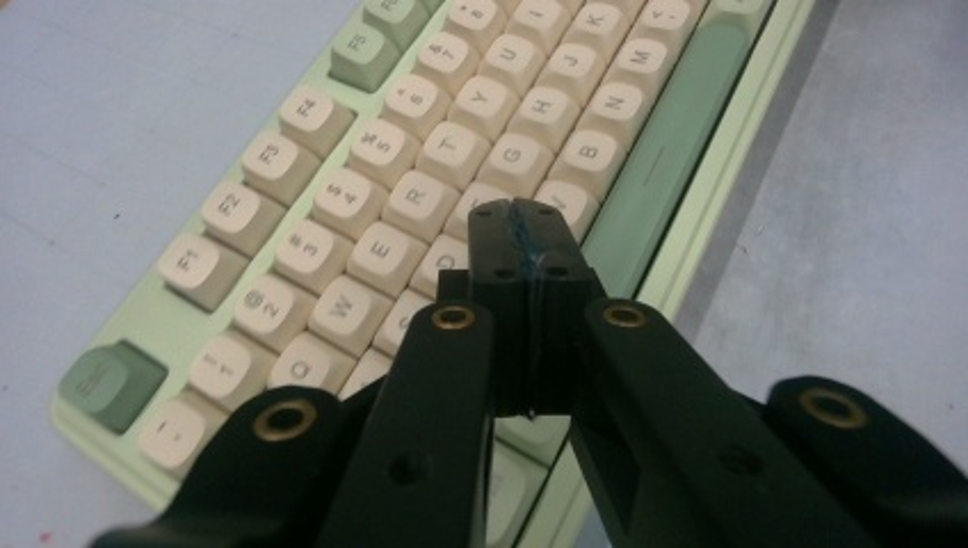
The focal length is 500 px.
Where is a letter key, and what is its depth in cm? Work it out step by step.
Pixel: (457, 147)
Opposite edges: (425, 140), (476, 165)
Apparent size = sqrt((476 - 425)^2 + (165 - 140)^2) = 57 px
Actual size: about 1.7 cm
Distance = focal length * actual size / apparent size = 500 * 1.7 / 57 = 14.9 cm
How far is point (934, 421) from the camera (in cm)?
12.6
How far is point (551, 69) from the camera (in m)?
0.152
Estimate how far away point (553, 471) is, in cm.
11.7
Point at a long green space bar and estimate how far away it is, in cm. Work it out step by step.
Pixel: (660, 160)
Opposite edges: (644, 128), (702, 155)
Apparent size = sqrt((702 - 644)^2 + (155 - 128)^2) = 64 px
Actual size: about 1.8 cm
Distance = focal length * actual size / apparent size = 500 * 1.8 / 64 = 14.1 cm
